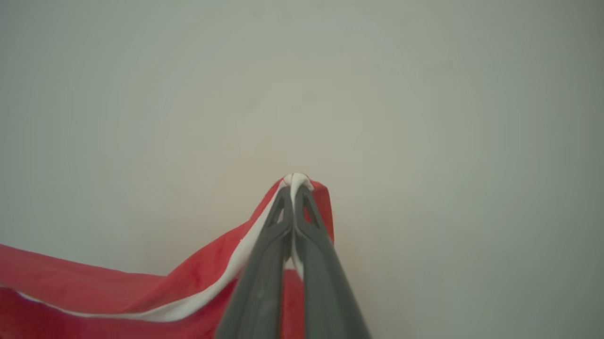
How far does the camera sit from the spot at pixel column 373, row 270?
286 mm
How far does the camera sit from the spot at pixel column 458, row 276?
256 mm
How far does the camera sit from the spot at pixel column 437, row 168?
218 mm
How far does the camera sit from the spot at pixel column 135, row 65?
277 mm
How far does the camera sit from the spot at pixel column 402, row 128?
228 mm
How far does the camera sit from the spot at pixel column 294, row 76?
223 mm
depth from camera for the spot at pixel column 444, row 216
226 mm
